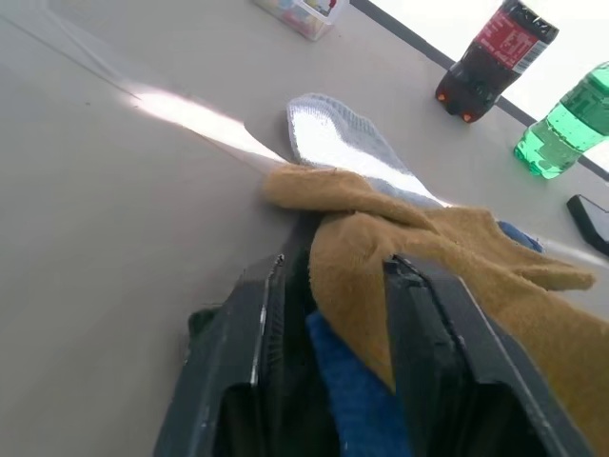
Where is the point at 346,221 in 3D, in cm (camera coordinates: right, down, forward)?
(1.8, -0.3, 14.7)

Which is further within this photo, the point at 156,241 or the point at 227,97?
the point at 227,97

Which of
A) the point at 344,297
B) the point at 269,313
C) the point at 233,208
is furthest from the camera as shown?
the point at 233,208

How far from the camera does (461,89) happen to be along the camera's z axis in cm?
42.6

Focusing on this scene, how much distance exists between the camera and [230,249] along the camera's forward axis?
0.555 ft

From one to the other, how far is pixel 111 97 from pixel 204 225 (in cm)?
9.5

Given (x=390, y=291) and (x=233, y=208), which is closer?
(x=390, y=291)

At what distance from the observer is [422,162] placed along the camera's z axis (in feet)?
1.07

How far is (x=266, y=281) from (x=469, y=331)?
0.131ft

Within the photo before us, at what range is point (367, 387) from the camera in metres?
0.11

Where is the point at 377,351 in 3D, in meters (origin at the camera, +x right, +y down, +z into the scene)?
(0.023, 0.036, 0.110)

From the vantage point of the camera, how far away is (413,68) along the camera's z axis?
1.639ft

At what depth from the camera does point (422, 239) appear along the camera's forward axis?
144 millimetres

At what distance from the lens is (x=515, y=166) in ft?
1.46

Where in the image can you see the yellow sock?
[446,256]

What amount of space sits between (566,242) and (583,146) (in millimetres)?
119

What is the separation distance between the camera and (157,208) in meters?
0.17

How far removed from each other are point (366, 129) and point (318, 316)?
0.20 meters
